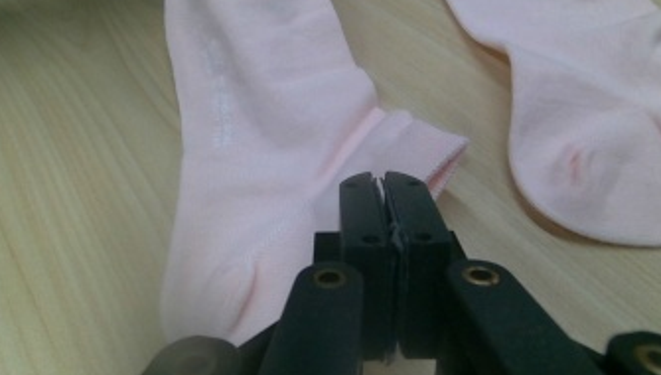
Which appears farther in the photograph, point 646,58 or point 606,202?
point 646,58

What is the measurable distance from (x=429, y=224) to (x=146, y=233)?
0.104 meters

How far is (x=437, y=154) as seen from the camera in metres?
0.122

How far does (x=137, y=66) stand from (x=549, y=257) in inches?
7.26

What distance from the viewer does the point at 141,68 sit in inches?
7.65

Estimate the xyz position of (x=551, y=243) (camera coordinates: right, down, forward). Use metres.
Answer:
(0.066, 0.017, 0.125)

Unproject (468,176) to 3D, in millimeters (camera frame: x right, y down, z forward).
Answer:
(46, -4, 142)

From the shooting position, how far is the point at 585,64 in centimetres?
15.8

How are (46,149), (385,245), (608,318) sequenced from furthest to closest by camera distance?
(46,149)
(608,318)
(385,245)

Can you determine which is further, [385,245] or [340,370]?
[385,245]

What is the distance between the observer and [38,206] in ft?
0.516

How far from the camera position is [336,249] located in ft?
0.270

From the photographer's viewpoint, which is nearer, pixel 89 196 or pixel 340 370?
pixel 340 370

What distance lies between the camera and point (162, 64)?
0.638ft

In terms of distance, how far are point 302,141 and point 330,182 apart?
23 mm

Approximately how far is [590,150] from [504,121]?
3.0cm

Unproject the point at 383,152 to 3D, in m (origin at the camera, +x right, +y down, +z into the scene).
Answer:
(0.016, -0.010, 0.126)

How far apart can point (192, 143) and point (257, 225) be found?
56 millimetres

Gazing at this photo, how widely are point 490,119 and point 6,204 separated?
180 mm

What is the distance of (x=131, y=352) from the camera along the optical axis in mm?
124

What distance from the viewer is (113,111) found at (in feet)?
0.592

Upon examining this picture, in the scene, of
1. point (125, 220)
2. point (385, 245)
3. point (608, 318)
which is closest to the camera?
point (385, 245)

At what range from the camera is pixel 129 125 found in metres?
0.175
